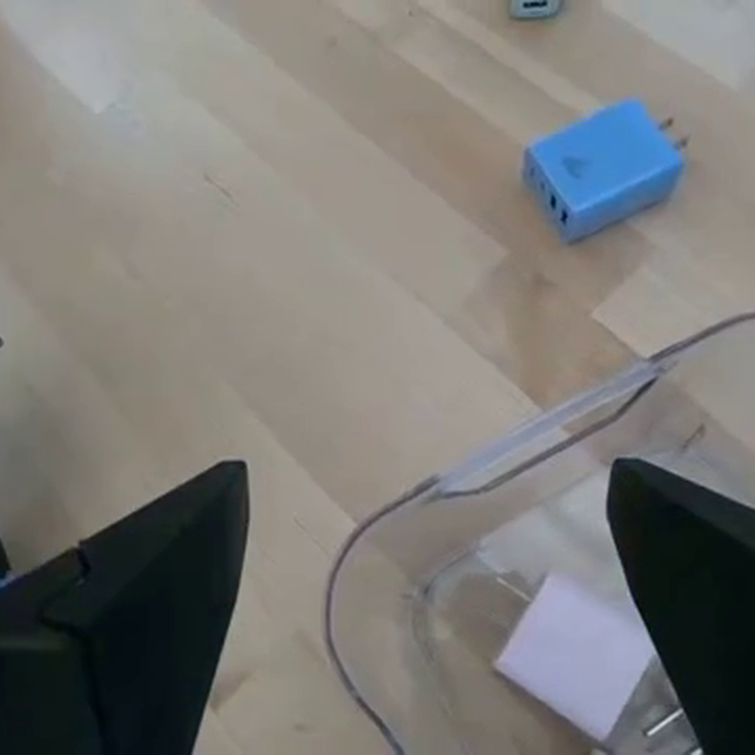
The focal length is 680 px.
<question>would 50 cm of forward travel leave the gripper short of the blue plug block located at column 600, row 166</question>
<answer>No.</answer>
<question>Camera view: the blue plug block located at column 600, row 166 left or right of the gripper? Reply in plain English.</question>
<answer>To line up with the blue plug block located at column 600, row 166, the gripper must shift right.</answer>
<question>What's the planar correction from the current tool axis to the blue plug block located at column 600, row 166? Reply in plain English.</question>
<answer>The sideways and vertical offset from the gripper's axis to the blue plug block located at column 600, row 166 is 9.1 cm to the right and 3.5 cm up.</answer>
